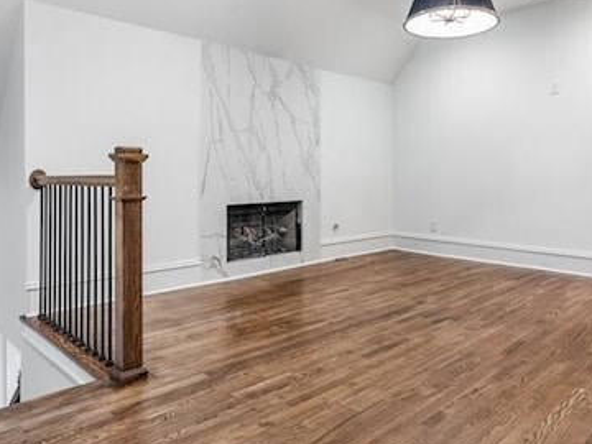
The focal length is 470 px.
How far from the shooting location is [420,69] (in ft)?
19.3

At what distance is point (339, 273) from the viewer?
16.6 ft

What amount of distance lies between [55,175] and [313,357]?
2.47 meters

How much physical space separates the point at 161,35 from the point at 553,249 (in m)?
4.40

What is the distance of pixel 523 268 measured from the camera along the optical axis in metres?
4.87

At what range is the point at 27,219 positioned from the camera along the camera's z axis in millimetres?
3830

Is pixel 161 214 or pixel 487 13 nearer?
pixel 487 13

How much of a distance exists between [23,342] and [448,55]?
5090 millimetres

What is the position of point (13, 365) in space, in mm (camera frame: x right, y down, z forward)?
(-2863, 1459, 5506)

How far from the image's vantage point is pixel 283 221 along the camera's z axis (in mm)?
5475

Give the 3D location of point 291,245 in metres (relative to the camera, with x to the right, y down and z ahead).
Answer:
(-0.02, 0.26, 5.52)

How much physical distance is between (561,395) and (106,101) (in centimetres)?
386

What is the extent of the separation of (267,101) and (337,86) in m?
1.11

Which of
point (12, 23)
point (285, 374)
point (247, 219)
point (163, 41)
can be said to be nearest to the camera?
point (285, 374)

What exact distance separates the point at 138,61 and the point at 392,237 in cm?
385

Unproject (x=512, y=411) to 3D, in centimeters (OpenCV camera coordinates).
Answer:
(96, 84, 205)

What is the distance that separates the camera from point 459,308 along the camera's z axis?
363cm

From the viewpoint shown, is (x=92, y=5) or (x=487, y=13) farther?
(x=92, y=5)

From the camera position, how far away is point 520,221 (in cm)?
497

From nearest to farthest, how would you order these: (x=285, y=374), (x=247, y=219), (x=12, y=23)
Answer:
(x=285, y=374), (x=12, y=23), (x=247, y=219)

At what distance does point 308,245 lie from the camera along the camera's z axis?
5604 millimetres

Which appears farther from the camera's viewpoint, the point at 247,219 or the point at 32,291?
the point at 247,219

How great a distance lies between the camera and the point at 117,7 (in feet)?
13.0
